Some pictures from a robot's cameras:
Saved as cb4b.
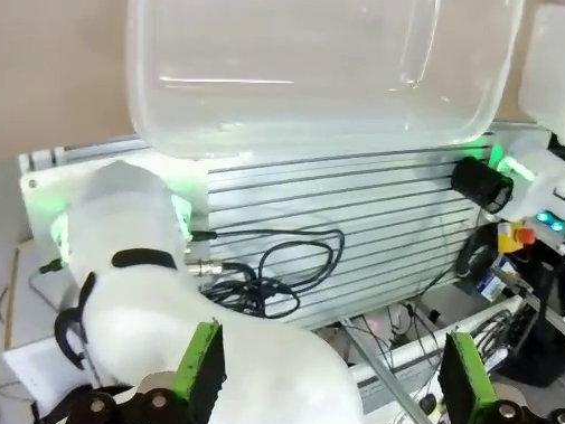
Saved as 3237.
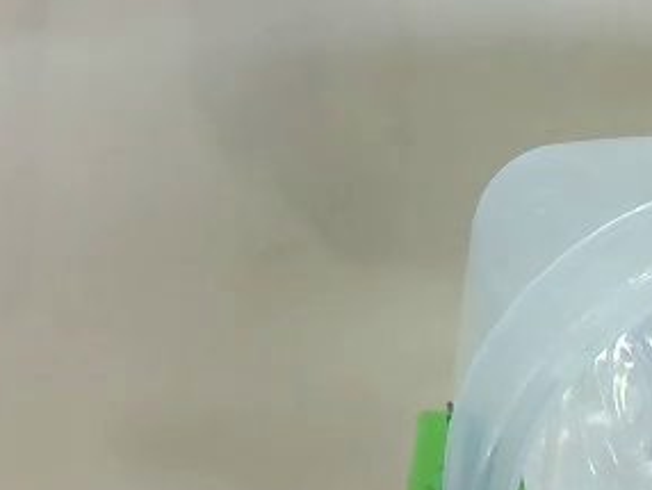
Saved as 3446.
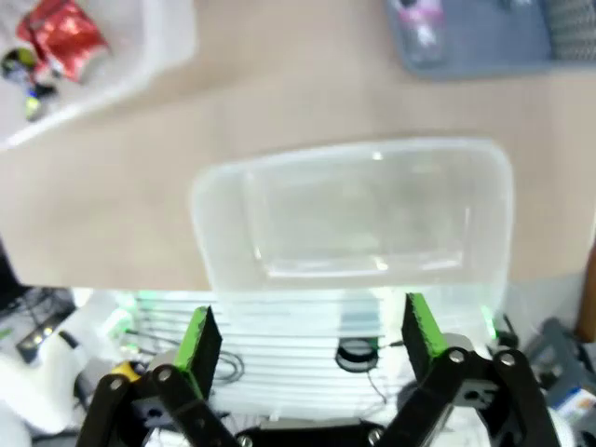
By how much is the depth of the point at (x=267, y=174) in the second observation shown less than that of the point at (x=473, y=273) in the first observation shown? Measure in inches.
24.9in

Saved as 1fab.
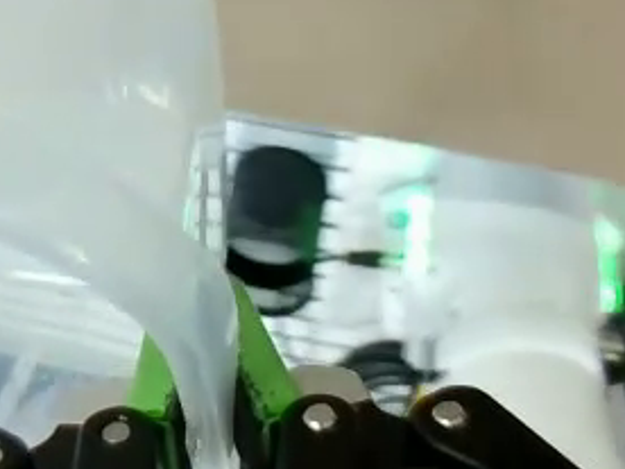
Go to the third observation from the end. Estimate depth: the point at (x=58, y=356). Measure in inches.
13.5in

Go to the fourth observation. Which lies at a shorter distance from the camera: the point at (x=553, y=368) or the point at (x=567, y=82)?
the point at (x=567, y=82)

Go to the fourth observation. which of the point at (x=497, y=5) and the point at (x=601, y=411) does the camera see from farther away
the point at (x=601, y=411)

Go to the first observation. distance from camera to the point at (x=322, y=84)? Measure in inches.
15.2in

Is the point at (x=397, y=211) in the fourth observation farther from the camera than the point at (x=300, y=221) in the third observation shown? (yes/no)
yes

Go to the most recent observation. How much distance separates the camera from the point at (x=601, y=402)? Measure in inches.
17.6in

